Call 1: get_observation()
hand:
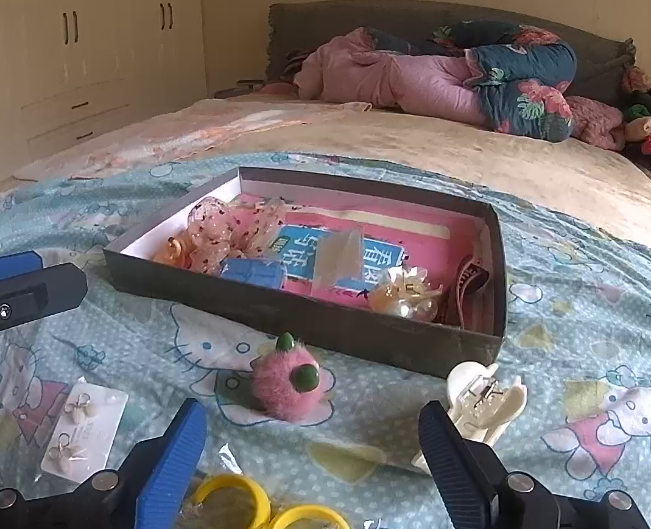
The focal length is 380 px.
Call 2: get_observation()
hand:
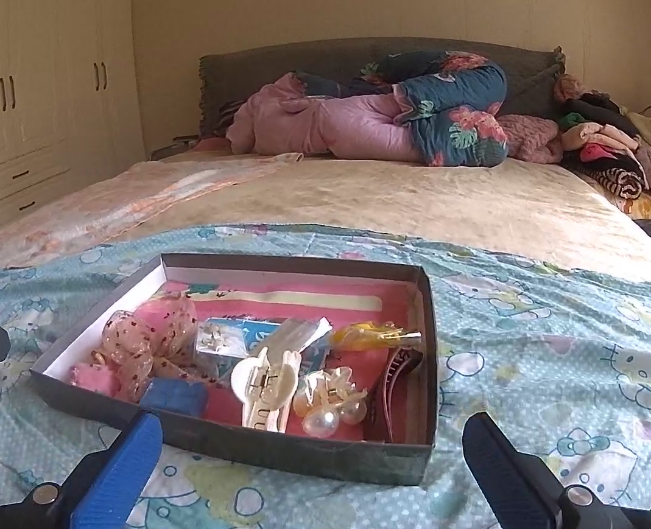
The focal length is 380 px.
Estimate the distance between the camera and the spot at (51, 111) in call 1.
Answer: 164.7 centimeters.
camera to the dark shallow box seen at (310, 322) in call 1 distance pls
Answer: 22.3 centimeters.
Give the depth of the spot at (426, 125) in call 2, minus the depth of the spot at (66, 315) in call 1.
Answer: 91.5 centimeters.
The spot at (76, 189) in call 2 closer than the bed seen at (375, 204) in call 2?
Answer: No.
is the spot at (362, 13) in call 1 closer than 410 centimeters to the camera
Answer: Yes.
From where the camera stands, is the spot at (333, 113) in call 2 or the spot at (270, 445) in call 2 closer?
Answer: The spot at (270, 445) in call 2.
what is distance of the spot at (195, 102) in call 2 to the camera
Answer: 244.1 centimeters.
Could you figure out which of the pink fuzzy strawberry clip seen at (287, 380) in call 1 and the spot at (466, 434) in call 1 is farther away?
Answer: The pink fuzzy strawberry clip seen at (287, 380) in call 1.
